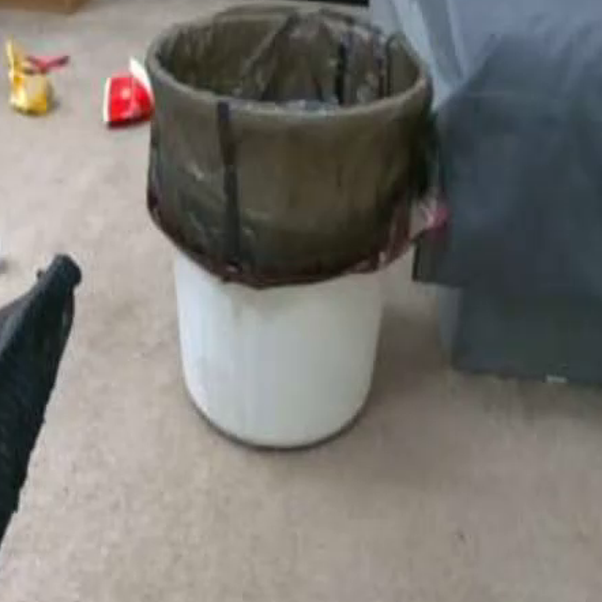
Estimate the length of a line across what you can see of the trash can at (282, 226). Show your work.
True size ≈ 21.6 cm
Endpoints: (158, 226), (407, 226)
Size in pixels = 407 − 158 = 249 px
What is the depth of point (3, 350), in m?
0.093
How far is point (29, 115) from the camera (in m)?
1.179
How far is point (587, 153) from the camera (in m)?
0.589
